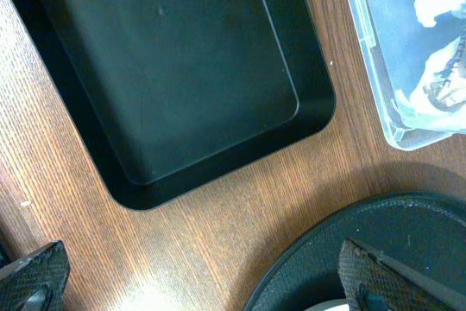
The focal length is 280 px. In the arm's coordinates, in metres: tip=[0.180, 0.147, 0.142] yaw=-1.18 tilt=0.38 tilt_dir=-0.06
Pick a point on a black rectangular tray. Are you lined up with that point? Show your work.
Black rectangular tray: pixel (191, 79)
Going straight down, the gripper lands at: (176, 176)
Gap right in the picture ~ 0.012 m
Gap up in the picture ~ 0.083 m
Picture right, in the arm's axes = (cos(yaw), sin(yaw)) = (cos(-1.18), sin(-1.18)) = (0.381, -0.925)
Picture up, in the arm's axes = (-sin(yaw), cos(yaw)) = (0.925, 0.381)
Move = gap right * picture right + gap up * picture up = 0.012 * (0.381, -0.925) + 0.083 * (0.925, 0.381) = (0.081, 0.021) m
Target = tip + move = (0.180, 0.147) + (0.081, 0.021) = (0.261, 0.168) m
Distance to move = sqrt(0.081**2 + 0.021**2) = 0.084 m
Lined up (within 0.02 m)? 0.084 >= 0.02, so no
